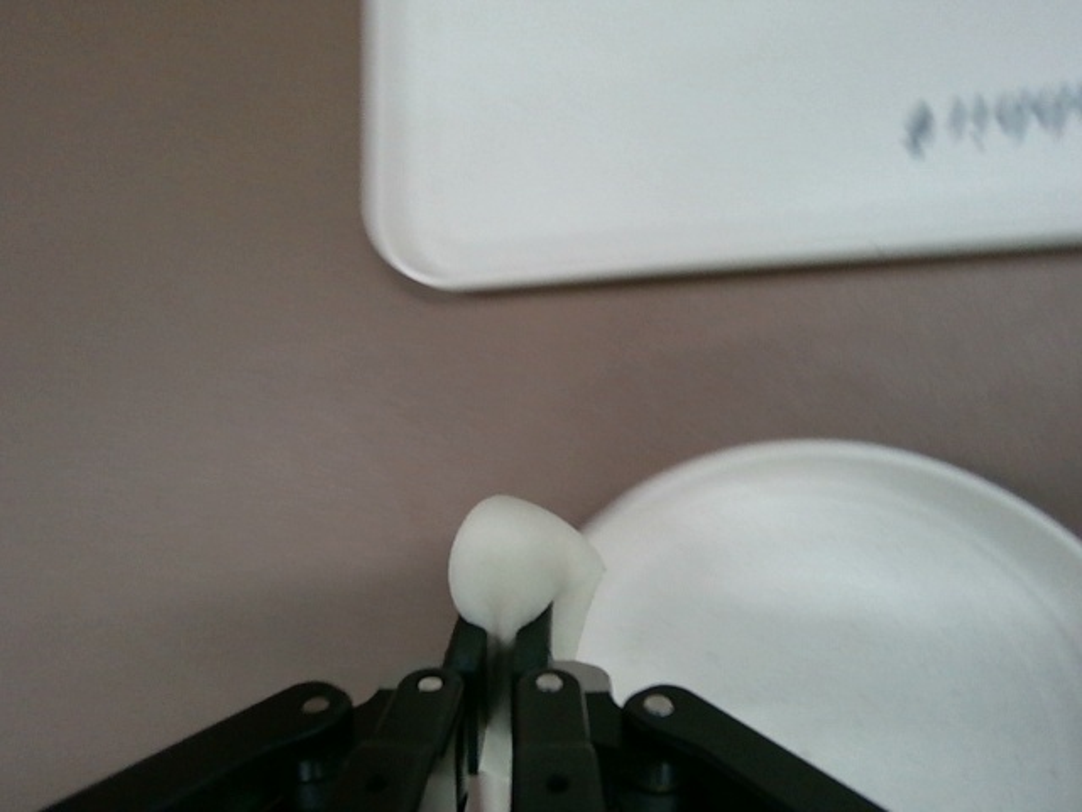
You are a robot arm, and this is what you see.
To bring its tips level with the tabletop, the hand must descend 2.3 inches.
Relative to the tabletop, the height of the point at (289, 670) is 0.0 inches.
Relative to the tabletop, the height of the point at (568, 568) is 2.8 inches.
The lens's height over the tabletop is 8.7 inches.
